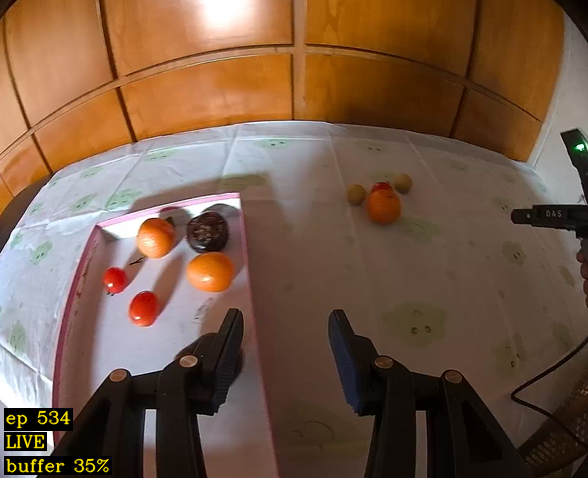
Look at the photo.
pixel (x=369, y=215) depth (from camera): 272 mm
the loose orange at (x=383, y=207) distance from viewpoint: 246 mm
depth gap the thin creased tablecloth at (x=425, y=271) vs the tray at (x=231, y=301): 29 mm
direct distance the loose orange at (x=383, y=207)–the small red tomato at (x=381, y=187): 44 mm
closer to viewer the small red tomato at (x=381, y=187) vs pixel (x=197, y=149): the small red tomato at (x=381, y=187)
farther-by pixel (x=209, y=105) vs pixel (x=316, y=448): 300 mm
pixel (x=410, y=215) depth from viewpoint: 280 mm
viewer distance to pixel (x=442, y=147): 424 mm
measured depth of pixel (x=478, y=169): 389 mm
